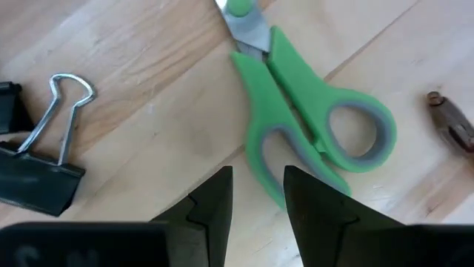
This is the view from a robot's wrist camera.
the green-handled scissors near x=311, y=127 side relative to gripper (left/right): right
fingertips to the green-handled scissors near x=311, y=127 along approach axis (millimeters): 18
